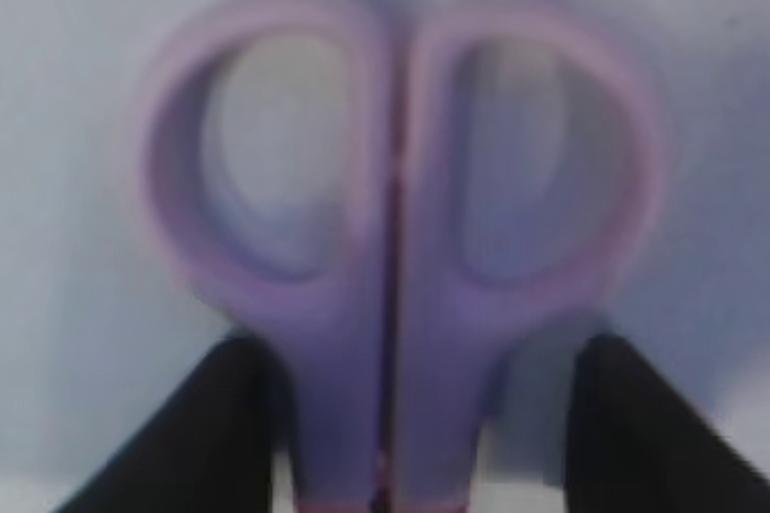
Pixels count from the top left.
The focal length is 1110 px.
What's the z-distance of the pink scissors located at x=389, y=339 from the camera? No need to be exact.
11cm
